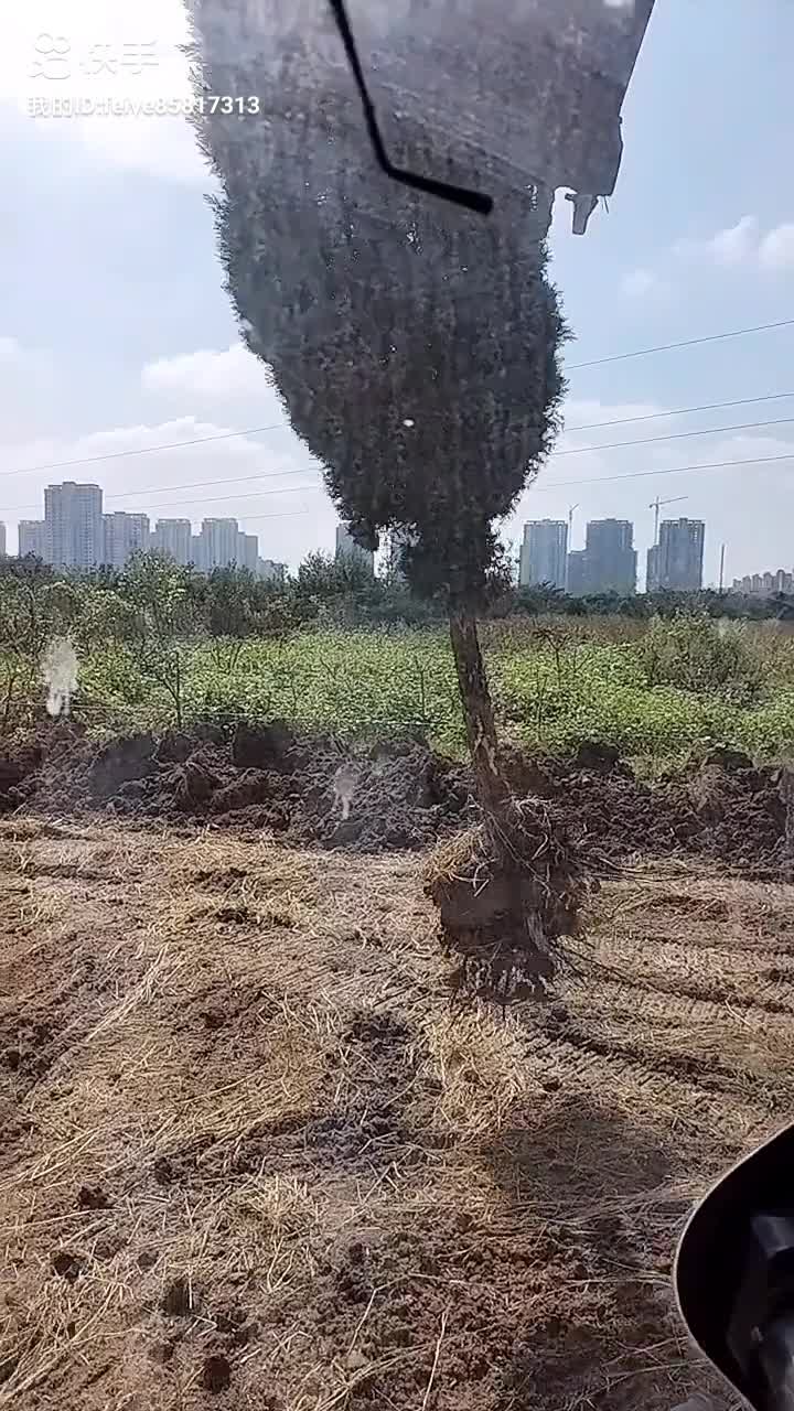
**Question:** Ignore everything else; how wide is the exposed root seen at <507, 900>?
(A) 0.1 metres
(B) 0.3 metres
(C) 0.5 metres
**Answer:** C

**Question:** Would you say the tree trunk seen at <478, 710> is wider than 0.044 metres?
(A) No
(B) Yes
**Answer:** B

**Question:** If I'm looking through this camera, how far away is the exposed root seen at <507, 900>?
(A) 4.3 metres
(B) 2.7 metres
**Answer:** A

